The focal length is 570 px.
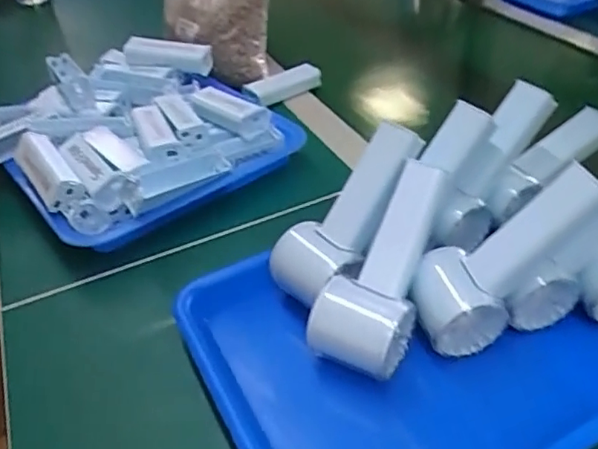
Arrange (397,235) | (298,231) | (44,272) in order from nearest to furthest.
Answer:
(397,235) → (298,231) → (44,272)

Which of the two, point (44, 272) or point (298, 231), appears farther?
point (44, 272)

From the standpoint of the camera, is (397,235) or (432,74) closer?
(397,235)

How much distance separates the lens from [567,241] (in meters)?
0.360

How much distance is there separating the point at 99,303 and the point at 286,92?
358 mm

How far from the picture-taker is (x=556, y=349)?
408mm

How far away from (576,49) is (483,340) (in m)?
0.840

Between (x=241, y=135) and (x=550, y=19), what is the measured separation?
688 mm

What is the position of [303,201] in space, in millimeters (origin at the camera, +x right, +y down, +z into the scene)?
(4, -22, 554)

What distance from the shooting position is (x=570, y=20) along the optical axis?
0.960 m

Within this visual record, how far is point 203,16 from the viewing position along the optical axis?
0.762m

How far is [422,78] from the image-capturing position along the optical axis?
3.657ft

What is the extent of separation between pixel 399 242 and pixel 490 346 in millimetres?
97

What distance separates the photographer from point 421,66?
109.9 centimetres

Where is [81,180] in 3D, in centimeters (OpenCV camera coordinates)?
(-20.0, -4.1, 53.1)

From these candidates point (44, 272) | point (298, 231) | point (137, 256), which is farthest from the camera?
point (44, 272)

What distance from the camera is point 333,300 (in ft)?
1.230

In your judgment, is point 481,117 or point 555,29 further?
point 555,29

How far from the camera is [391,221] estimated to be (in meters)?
0.396

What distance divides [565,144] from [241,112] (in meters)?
0.314

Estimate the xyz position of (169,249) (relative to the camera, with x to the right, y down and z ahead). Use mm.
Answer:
(-117, 22, 515)

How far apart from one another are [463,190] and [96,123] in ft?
1.292

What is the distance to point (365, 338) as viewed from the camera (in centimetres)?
37.0
